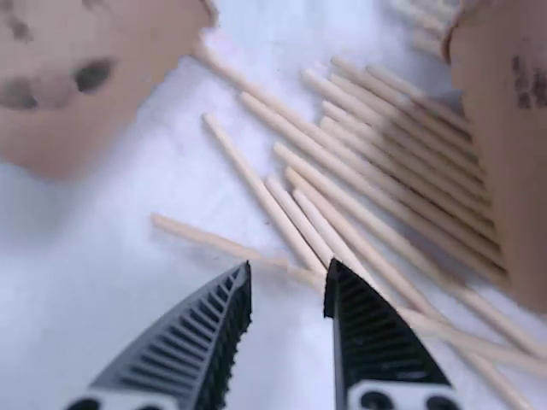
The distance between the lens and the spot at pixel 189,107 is 15 centimetres.
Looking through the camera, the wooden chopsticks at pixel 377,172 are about 14 centimetres away.
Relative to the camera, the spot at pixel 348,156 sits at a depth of 14 centimetres.
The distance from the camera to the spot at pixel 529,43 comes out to 9 centimetres.
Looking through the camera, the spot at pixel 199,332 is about 10 centimetres away.
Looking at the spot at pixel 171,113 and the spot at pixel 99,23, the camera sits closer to the spot at pixel 99,23.
